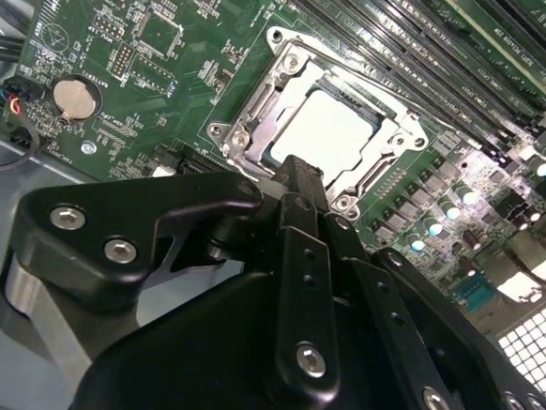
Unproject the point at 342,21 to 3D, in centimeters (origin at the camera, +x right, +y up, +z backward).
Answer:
(3.2, 8.5, -16.9)

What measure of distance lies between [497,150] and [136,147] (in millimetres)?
194

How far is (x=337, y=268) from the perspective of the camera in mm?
105

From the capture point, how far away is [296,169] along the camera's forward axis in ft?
0.489

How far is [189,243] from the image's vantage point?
10.6cm

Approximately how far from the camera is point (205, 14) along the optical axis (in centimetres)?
16.8

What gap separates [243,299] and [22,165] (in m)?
0.172

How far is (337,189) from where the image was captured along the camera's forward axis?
8.30 inches

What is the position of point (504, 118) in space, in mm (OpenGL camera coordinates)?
(122, 45, -193)

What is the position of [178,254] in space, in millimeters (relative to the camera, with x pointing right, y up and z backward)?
(-26, -14, -104)

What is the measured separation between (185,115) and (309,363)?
15.8 centimetres

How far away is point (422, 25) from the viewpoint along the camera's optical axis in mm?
169

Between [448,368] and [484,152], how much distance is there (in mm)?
146

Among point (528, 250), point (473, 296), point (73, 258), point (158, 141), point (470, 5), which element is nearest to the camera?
point (73, 258)

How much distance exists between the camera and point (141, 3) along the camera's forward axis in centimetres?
16.5

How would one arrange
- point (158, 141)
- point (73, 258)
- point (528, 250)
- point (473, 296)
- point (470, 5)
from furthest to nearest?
point (473, 296)
point (528, 250)
point (158, 141)
point (470, 5)
point (73, 258)

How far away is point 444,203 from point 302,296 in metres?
0.177

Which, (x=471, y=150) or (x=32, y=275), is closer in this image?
(x=32, y=275)

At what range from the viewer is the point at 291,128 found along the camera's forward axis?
18.9 cm

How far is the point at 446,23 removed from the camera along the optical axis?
0.168 meters

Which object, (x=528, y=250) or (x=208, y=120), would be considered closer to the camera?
(x=208, y=120)

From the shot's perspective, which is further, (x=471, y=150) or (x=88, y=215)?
(x=471, y=150)

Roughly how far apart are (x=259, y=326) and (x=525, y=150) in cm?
18.0
